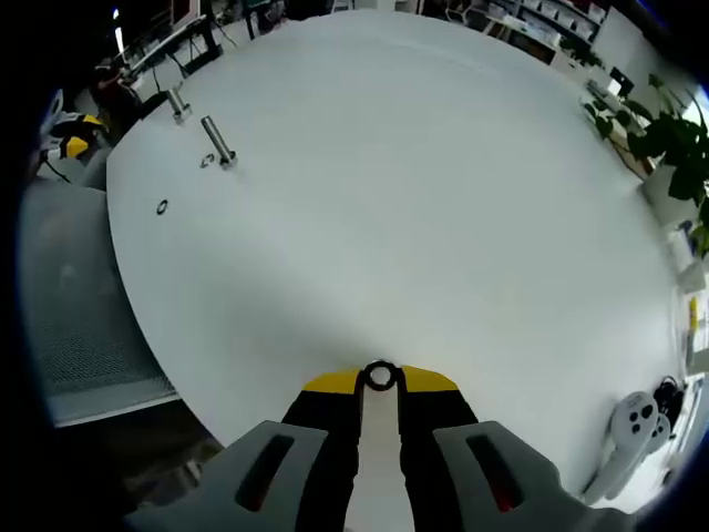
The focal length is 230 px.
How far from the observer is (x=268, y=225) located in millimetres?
162

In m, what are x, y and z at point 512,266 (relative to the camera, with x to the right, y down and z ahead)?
(0.107, 0.001, 0.153)

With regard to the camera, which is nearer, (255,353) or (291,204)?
(255,353)

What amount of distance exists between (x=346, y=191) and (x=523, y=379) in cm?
19.3

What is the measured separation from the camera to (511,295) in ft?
0.478

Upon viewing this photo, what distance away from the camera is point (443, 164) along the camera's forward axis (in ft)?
0.602

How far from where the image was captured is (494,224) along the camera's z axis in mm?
165

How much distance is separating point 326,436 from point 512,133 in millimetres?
315

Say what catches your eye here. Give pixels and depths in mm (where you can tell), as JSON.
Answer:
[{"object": "stud", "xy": [177, 103]}, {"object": "small metal washer", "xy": [380, 376], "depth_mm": 127}, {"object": "white controller", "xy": [632, 427]}]

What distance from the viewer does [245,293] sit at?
14.5 centimetres

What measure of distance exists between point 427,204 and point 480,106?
0.628 feet

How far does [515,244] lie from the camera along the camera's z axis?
15.9 cm

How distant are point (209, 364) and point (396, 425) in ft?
0.436

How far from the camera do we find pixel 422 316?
0.465 ft

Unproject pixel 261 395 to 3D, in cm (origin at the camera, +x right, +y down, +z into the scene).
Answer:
(-7.0, 8.4, 12.2)

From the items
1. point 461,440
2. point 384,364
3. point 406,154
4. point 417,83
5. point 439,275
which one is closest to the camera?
point 461,440

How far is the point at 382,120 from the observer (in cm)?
20.3

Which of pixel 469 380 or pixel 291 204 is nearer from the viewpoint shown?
pixel 469 380
